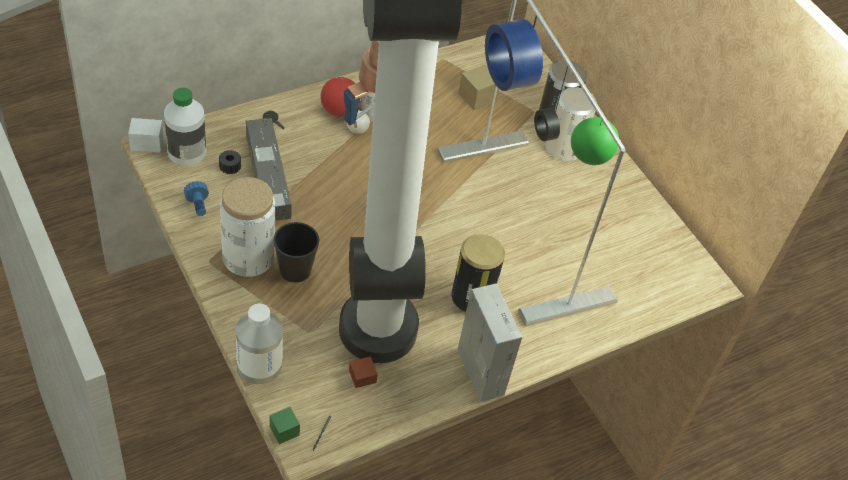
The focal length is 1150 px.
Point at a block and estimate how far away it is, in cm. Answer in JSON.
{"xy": [146, 135], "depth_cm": 189.0}
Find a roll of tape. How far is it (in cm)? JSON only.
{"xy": [519, 51], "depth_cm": 168.8}
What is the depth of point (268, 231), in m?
1.716
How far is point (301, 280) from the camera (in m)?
1.783
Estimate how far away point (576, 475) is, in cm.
239.4
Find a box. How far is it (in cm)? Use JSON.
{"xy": [489, 342], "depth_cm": 159.4}
